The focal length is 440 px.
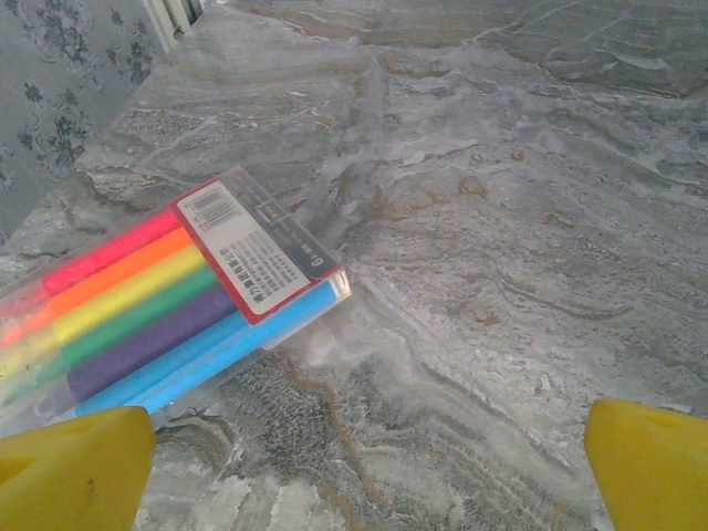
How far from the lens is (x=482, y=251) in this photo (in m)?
0.190

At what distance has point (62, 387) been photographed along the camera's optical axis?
14.7 cm

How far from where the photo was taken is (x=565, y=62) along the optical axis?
27.3cm

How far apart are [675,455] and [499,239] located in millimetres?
132

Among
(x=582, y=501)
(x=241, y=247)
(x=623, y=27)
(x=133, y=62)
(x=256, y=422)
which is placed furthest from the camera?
(x=133, y=62)

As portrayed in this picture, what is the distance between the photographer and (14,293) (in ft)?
0.595

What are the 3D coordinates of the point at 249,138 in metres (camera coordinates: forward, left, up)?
(0.257, 0.065, 0.076)

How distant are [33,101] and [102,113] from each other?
0.061 metres

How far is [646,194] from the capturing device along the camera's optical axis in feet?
0.658

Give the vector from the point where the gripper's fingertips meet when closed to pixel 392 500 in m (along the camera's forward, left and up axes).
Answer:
(0.042, -0.009, -0.038)

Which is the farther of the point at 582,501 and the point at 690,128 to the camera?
the point at 690,128

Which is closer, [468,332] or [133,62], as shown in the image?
[468,332]

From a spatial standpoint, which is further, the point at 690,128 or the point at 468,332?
the point at 690,128

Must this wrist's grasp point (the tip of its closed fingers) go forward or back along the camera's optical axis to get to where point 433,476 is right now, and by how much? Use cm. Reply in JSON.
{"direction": "forward", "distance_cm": 4.5}

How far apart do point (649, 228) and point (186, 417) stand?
20.6 cm

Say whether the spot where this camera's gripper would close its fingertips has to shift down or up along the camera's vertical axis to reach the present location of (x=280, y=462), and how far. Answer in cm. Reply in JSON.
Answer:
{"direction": "down", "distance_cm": 3.1}

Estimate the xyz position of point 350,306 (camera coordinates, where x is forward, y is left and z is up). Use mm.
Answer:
(179, 4, -17)

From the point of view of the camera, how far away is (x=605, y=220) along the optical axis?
0.193 metres

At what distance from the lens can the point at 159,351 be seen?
151mm

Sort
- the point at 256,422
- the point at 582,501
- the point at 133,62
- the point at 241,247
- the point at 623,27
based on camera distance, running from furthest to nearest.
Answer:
the point at 133,62 → the point at 623,27 → the point at 241,247 → the point at 256,422 → the point at 582,501

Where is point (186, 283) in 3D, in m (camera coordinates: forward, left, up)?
(0.168, 0.067, -0.007)

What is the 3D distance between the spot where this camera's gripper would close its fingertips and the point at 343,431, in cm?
6.1

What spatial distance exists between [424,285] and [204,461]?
0.105 m

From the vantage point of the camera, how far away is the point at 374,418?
5.93 inches

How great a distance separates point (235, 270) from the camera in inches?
6.59

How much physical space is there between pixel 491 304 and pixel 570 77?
175 millimetres

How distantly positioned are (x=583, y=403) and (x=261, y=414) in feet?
0.368
